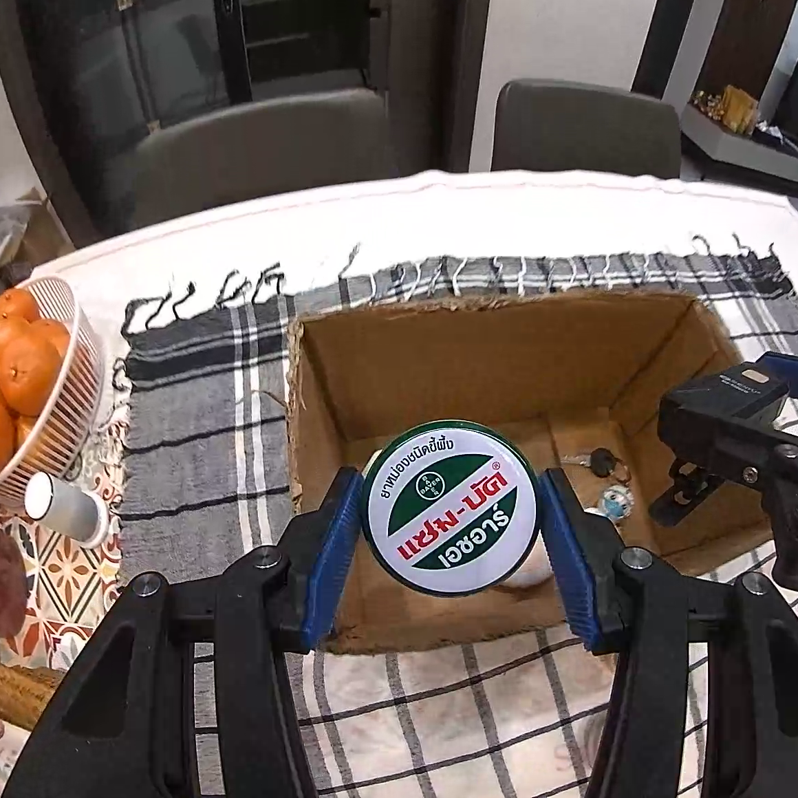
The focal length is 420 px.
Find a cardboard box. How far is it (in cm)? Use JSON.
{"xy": [575, 371], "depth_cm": 27.4}
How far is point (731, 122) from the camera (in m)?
1.80
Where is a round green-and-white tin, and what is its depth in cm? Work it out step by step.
Pixel: (448, 494)
Opposite edges: (364, 508), (536, 508)
Size in pixels = 536 - 364 = 172 px
Actual size ≈ 4.5 cm
Distance from the camera = focal length * actual size / size in pixels = 420 * 4.5 / 172 = 11.0 cm
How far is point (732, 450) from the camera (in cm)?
9.9
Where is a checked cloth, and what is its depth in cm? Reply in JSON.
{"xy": [506, 718], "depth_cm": 21.4}
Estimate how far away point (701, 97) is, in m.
1.87
